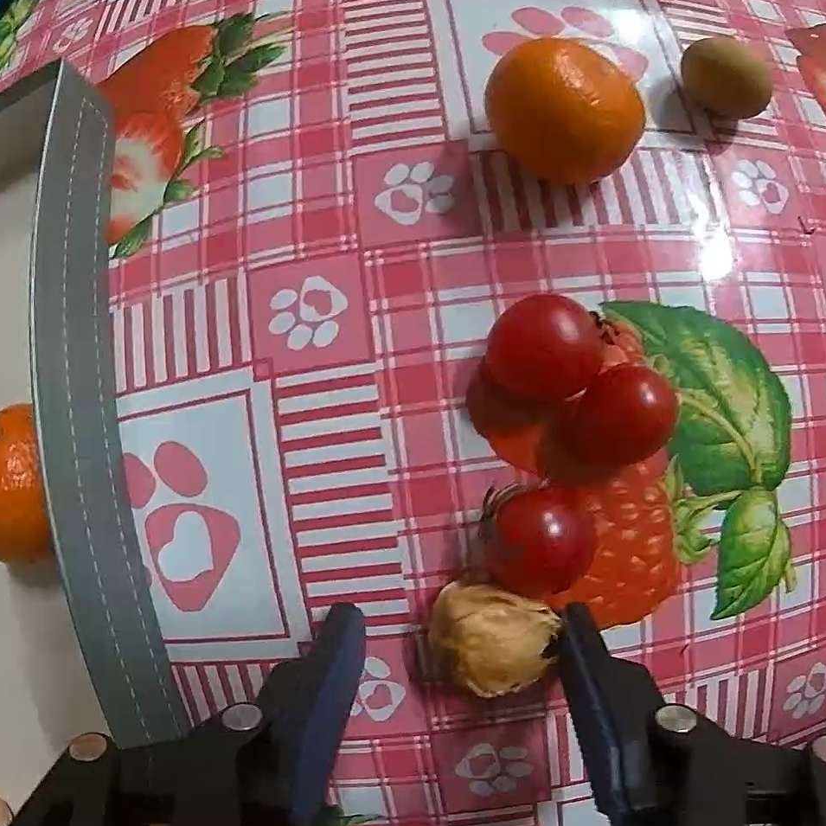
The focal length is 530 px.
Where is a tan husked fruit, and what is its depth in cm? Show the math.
Location: (494, 638)
Edges: (427, 621), (552, 665)
Apparent size = sqrt((552 - 427)^2 + (665 - 621)^2) = 133 px
Actual size ≈ 3.0 cm
Distance from the camera = focal length * actual size / apparent size = 530 * 3.0 / 133 = 12.0 cm
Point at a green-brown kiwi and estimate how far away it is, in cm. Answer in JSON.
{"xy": [726, 76], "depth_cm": 9.9}
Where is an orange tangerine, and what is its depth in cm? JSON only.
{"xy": [564, 108], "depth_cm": 8.9}
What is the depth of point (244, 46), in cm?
11.4
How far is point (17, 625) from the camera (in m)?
0.12
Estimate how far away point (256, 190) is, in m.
0.12
